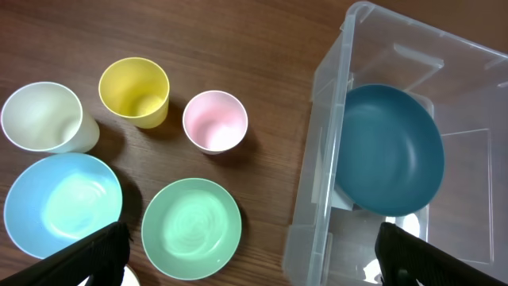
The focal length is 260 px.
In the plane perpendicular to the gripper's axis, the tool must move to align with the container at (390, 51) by 204 mm right and 28 mm up.
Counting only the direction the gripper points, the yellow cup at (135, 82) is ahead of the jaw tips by 270 mm.
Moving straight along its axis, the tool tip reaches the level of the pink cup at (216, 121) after 291 mm.
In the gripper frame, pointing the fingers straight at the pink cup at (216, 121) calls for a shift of 58 mm left and 69 mm down.
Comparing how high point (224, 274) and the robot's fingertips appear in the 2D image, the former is lower.
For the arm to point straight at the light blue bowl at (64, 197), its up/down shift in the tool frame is 134 mm down.
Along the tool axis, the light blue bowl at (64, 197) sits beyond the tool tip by 193 mm.
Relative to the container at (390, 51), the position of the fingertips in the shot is lower.
